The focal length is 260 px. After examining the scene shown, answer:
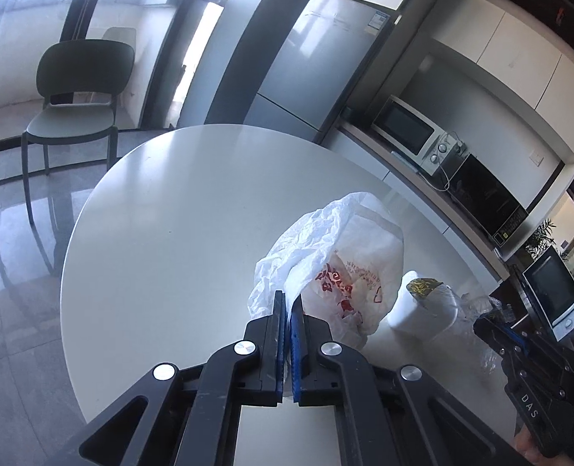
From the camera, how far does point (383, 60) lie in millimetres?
1027

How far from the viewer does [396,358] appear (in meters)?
0.209

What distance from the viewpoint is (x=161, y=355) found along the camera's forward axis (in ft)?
0.417

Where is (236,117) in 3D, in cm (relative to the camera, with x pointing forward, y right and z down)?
(147.7, -31.6, -73.3)

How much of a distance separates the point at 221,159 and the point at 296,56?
45.86 inches

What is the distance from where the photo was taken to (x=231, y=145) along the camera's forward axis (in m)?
0.377

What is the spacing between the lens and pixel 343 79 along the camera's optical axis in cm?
104.8

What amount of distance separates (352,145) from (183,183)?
1110mm

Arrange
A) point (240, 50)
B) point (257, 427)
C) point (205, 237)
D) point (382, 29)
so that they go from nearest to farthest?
point (257, 427) < point (205, 237) < point (382, 29) < point (240, 50)

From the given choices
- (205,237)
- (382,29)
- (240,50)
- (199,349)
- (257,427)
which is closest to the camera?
(257,427)

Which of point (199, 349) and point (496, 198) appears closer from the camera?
point (199, 349)

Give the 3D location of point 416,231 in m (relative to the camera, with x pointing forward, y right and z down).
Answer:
(0.505, 0.280, -0.004)

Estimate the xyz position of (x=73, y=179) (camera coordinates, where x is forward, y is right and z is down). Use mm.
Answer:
(987, -1140, -294)

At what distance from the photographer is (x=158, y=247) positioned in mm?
183

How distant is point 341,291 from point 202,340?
9.5cm

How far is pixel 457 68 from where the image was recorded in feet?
3.491

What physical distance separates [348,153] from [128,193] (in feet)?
3.851

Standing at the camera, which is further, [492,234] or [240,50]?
[240,50]

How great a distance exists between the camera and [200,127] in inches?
14.94

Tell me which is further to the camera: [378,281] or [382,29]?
[382,29]

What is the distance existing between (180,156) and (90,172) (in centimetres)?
127.3

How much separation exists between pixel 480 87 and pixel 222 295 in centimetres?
177.3

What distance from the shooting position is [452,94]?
1170 mm
